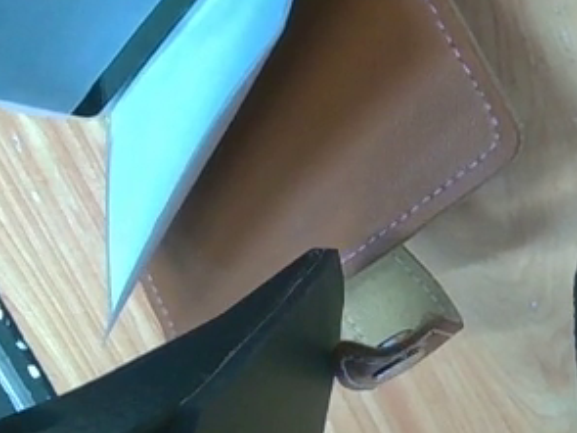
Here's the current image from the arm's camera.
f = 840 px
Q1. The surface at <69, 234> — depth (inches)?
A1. Around 10.0in

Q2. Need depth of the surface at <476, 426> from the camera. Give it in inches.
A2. Around 8.0in

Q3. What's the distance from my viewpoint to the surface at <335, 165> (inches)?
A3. Around 6.7in

